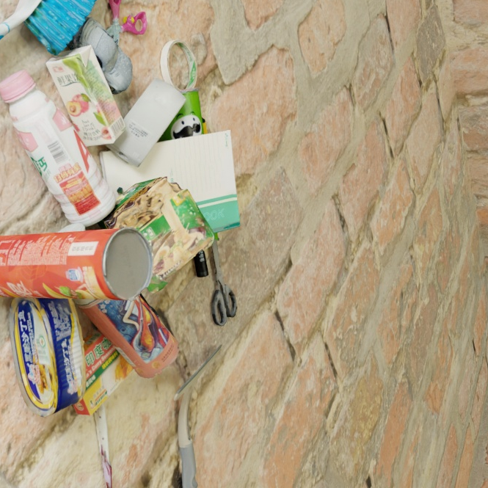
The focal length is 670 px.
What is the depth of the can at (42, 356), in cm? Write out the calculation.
Edge pixels: (39, 298), (52, 414)
True size: about 13.5 cm
Size in the image = sqrt((52 - 39)^2 + (414 - 298)^2) = 117 px
Distance from the camera = focal length * true size / size in the image = 670 * 13.5 / 117 = 77.3 cm
